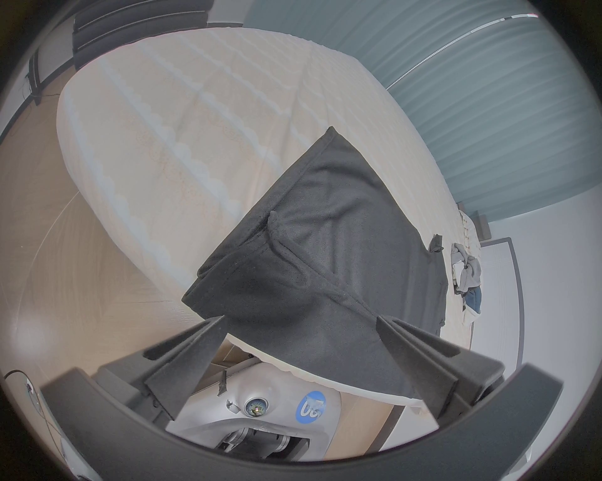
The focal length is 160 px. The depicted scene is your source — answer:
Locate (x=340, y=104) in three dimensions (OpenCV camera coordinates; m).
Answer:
(0.094, -0.318, 0.306)

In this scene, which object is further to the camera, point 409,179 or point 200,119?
point 409,179

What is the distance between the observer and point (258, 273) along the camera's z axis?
13.6 cm

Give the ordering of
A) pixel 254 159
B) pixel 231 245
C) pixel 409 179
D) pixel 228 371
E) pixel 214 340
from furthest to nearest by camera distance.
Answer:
pixel 409 179 > pixel 228 371 > pixel 254 159 > pixel 231 245 > pixel 214 340

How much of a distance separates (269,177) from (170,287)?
0.147 meters

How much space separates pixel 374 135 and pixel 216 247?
1.449ft

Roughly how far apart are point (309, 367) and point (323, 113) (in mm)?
396

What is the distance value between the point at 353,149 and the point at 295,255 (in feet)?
0.715

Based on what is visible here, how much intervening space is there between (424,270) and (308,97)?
0.450m

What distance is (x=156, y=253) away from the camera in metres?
0.108

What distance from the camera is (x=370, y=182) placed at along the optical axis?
0.263 metres

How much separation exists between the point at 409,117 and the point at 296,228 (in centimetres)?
166.3

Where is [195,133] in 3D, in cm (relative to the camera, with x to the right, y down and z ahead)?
(-10.9, -11.2, 13.3)

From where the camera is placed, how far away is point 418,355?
4.9 cm

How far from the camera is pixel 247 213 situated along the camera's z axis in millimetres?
149

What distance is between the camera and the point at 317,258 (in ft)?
0.581

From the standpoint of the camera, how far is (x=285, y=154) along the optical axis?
189 millimetres

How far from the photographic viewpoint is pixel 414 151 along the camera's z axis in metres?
0.571

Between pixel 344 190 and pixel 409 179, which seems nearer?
pixel 344 190

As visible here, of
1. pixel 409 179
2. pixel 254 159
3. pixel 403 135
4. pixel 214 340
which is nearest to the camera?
pixel 214 340

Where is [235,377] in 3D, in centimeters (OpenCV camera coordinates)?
(-13.7, 29.3, 27.0)

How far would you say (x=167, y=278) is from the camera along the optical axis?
114 mm
